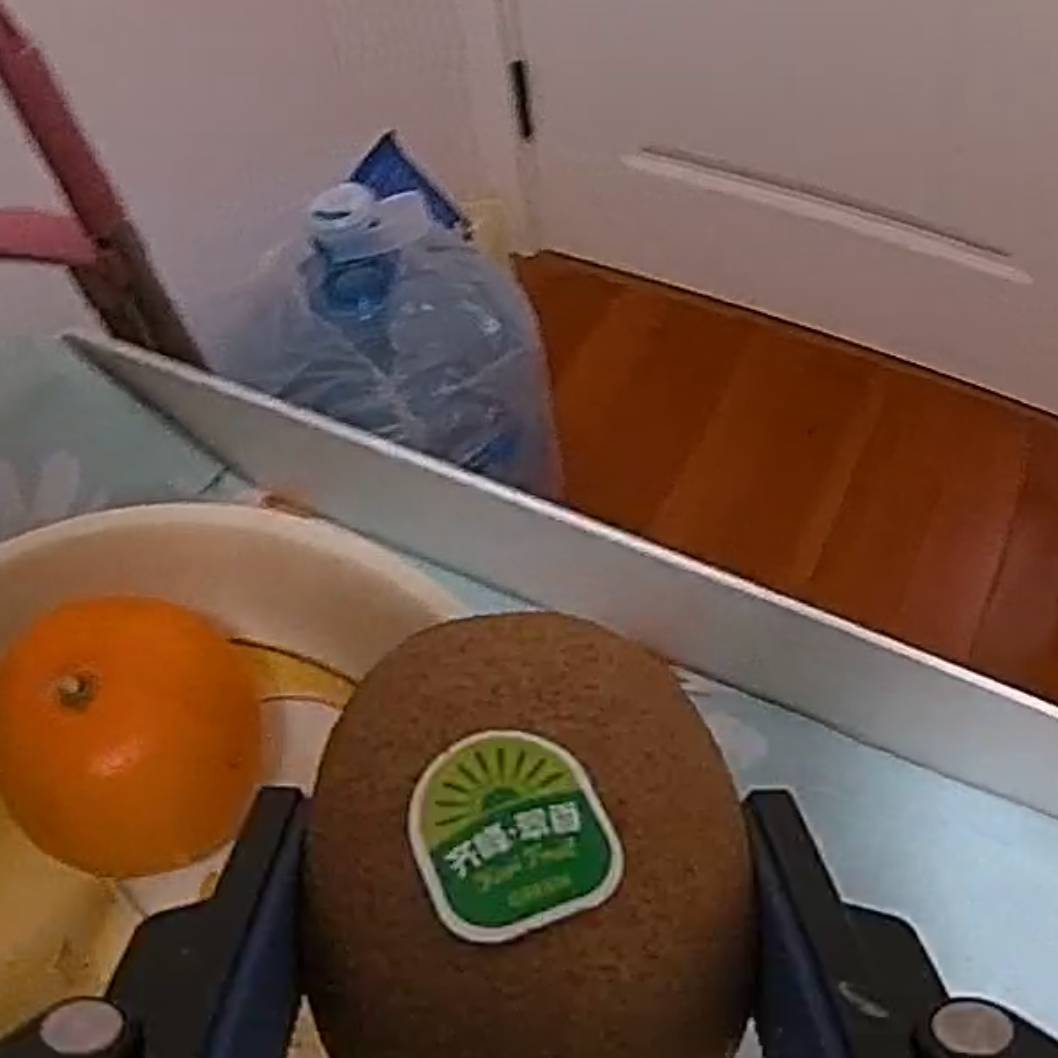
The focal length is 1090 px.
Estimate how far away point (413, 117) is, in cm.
115.8
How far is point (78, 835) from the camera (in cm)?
19.3
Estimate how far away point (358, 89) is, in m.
1.053
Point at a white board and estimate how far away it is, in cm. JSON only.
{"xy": [604, 563], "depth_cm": 22.0}
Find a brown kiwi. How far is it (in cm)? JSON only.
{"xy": [529, 881], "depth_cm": 9.3}
